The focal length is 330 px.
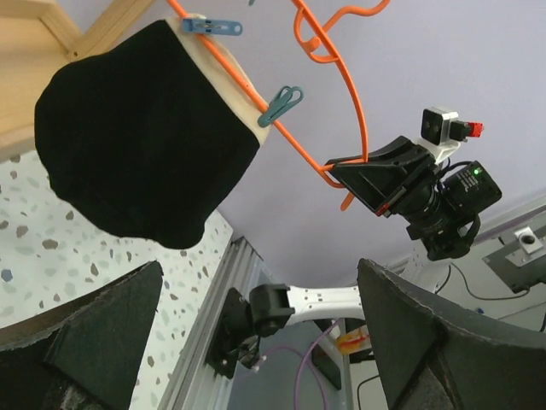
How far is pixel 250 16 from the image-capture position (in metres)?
0.693

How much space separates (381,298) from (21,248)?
485mm

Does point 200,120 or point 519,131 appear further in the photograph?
point 519,131

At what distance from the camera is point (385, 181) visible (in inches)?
16.59

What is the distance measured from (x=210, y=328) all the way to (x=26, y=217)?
368 mm

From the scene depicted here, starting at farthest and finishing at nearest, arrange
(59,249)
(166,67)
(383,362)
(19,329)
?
(59,249), (166,67), (383,362), (19,329)

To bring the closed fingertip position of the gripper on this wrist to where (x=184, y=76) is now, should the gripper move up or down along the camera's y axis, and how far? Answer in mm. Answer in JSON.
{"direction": "up", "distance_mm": 156}

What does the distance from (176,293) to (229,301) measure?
0.480 feet

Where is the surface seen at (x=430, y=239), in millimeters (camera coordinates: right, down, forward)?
(231, 48, 502)

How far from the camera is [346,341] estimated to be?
106.3 centimetres

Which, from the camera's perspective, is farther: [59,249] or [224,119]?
[59,249]

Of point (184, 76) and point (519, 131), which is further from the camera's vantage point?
point (519, 131)

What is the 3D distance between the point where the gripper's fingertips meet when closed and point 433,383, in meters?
0.085

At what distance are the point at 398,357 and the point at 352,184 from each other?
1.097 ft

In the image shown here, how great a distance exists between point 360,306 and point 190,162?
481 millimetres

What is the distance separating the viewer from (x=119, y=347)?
10.5cm

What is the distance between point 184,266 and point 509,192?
0.769 m

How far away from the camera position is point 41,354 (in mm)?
70

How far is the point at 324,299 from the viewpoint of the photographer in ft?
2.181

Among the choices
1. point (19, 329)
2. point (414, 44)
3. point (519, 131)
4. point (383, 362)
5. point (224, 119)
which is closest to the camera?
point (19, 329)

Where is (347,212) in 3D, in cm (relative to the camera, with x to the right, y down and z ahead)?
(18.2, 1.2, 87.6)

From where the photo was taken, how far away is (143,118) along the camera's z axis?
339 millimetres

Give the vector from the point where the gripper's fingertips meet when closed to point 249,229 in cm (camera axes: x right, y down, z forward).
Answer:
(-7.3, 3.6, 78.5)

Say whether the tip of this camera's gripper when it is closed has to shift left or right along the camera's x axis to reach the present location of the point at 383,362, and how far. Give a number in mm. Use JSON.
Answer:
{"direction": "right", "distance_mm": 44}

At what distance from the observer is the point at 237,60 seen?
2.408 ft

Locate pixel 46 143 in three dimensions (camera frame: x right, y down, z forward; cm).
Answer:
(-24.0, -6.7, 34.1)

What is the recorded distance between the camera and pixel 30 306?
0.404 meters
